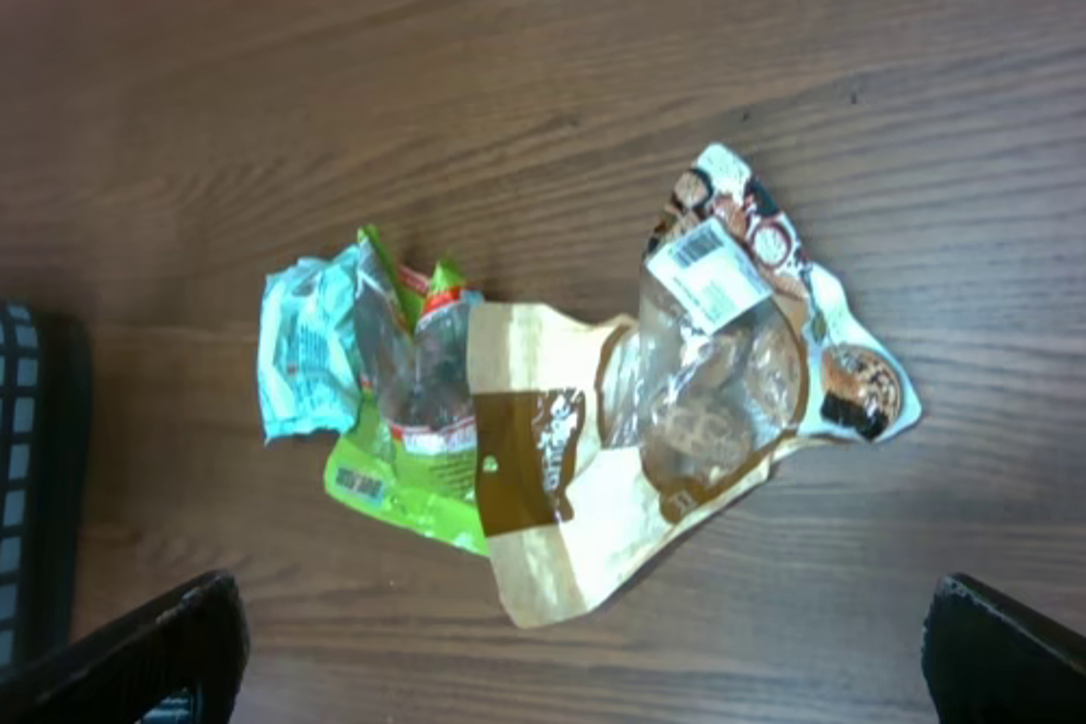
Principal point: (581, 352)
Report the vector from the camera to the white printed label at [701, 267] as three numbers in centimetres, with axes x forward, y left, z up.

31.7, -5.4, 3.8

